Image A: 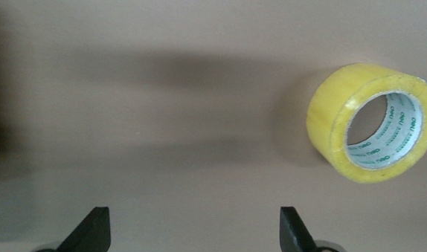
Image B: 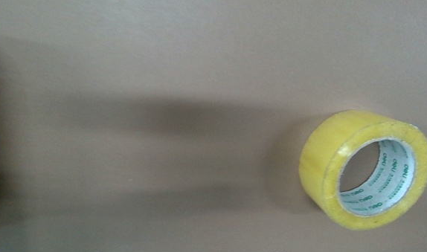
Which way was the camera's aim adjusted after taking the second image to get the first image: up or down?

Down

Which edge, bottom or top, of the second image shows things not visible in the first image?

Top

